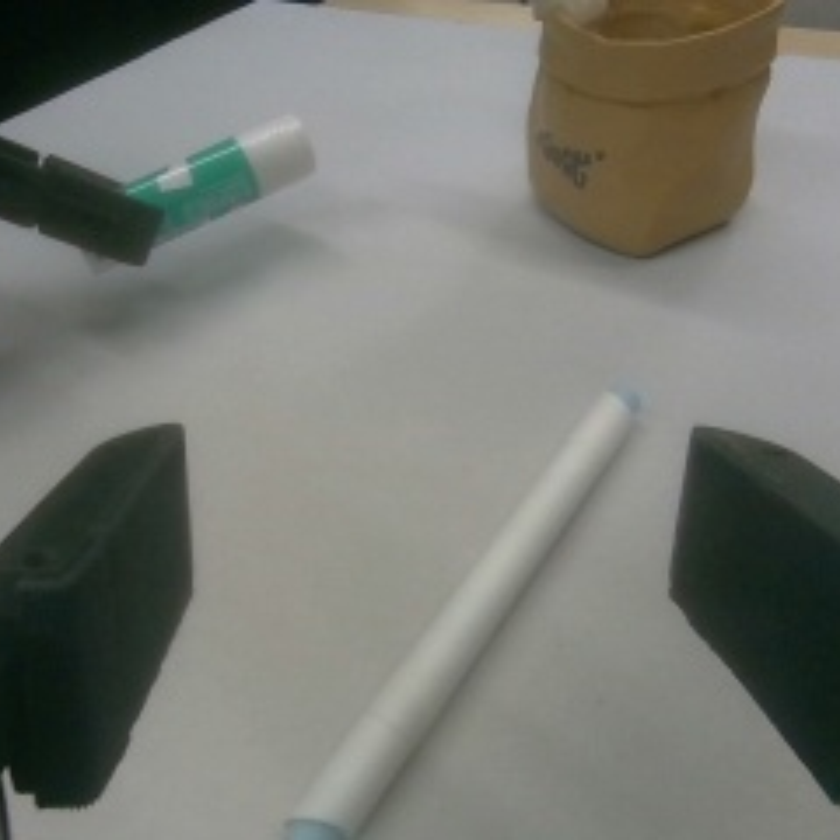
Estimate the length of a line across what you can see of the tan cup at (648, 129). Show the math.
Real size ~ 7.6 cm
Edges: (530, 129), (754, 129)
Size in the image = 754 - 530 = 224 px
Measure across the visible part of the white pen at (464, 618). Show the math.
Real size ~ 1.3 cm
Edges: (445, 605), (491, 637)
Size in the image = sqrt((491 - 445)**2 + (637 - 605)**2) = 56 px
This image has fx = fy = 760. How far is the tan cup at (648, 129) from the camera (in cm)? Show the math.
Distance = focal length * real size / size in the image = 760 * 7.6 / 224 = 25.8 cm
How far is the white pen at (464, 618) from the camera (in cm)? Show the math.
Distance = focal length * real size / size in the image = 760 * 1.3 / 56 = 17.6 cm
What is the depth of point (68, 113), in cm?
48.0
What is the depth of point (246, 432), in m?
0.247
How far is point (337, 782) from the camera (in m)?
0.152
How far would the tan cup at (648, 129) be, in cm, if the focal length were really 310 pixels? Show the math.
Distance = focal length * real size / size in the image = 310 * 7.6 / 224 = 10.5 cm
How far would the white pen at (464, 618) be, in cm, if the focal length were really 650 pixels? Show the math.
Distance = focal length * real size / size in the image = 650 * 1.3 / 56 = 15.1 cm
